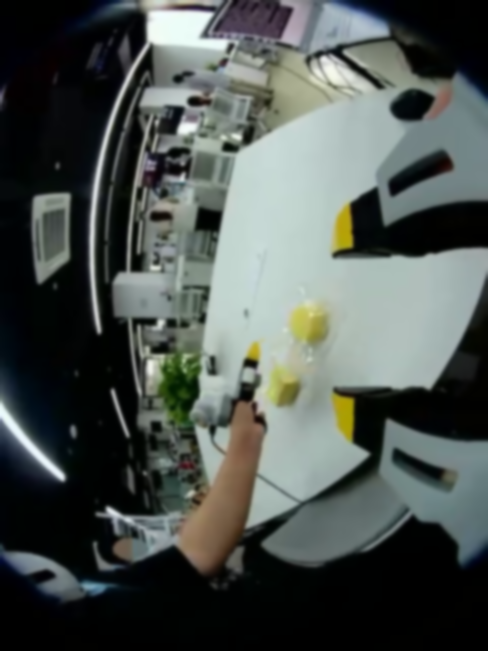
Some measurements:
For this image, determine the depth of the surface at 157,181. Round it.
Looks like 257 centimetres.
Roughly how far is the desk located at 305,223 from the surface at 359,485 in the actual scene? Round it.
About 56 centimetres apart.
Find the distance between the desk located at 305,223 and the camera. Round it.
Maybe 44 centimetres.
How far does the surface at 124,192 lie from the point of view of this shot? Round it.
About 483 centimetres.
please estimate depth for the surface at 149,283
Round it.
I'd estimate 532 centimetres.
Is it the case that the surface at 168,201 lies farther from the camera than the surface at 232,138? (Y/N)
N
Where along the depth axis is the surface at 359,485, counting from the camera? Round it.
Somewhere near 26 centimetres.
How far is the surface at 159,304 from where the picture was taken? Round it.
It's roughly 552 centimetres from the lens.
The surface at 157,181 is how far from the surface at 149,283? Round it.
Just about 318 centimetres.
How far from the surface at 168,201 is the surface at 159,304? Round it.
My estimate is 360 centimetres.
